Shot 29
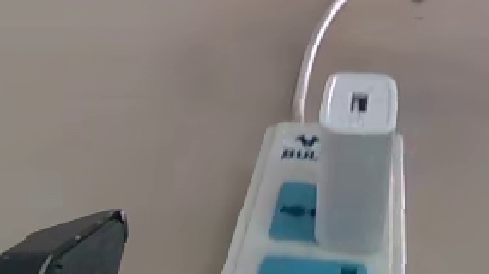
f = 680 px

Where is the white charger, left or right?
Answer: Right
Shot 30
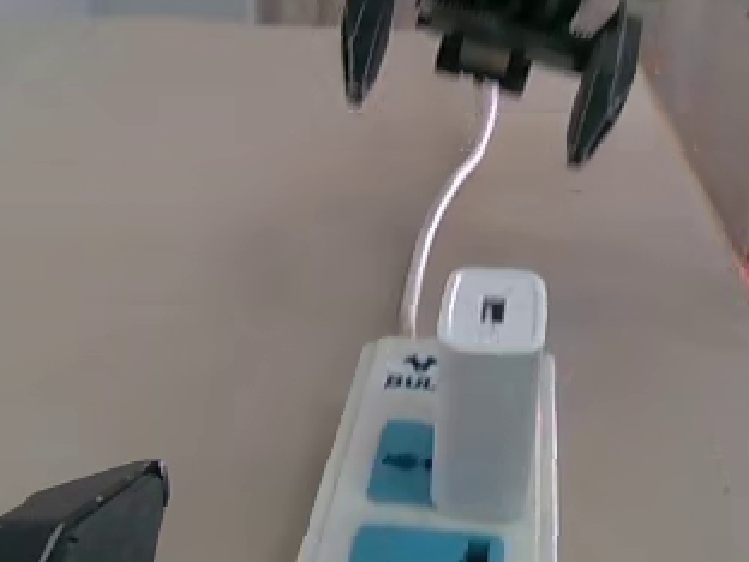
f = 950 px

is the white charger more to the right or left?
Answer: Right
